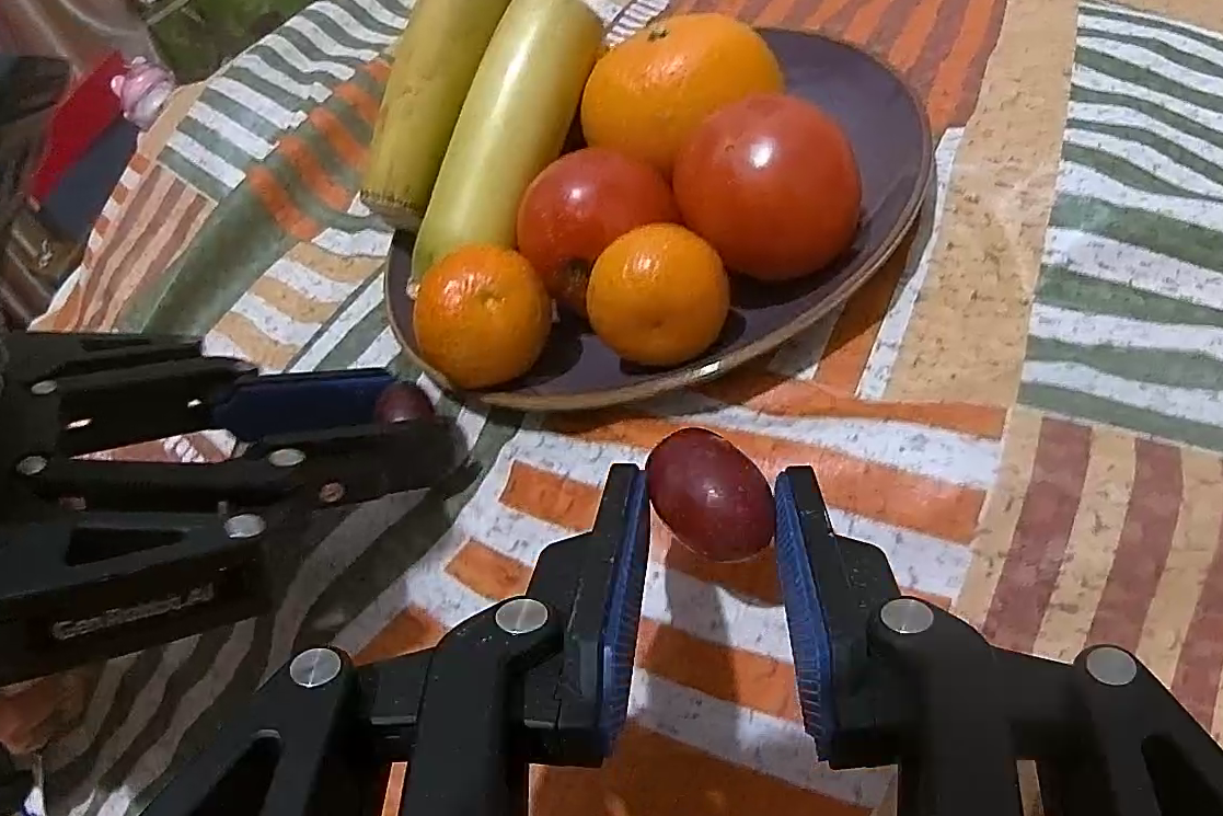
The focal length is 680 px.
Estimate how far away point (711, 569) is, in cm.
14.3
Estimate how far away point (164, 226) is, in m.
0.321
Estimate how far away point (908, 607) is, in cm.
7.9
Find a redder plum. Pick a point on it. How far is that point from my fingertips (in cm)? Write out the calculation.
Where the fingertips would meet: pixel (710, 512), depth ~ 12.9 cm
Redder plum: pixel (711, 493), depth ~ 11.2 cm
Forward = object depth - fingertip depth = 11.2 - 12.9 = -1.7 cm
Right of the fingertips ~ 0.0 cm
Down from the fingertips ~ -0.8 cm
Straight-line distance = sqrt(forward**2 + right**2 + down**2) = sqrt((-1.7)**2 + 0.0**2 + (-0.8)**2) = 1.9 cm
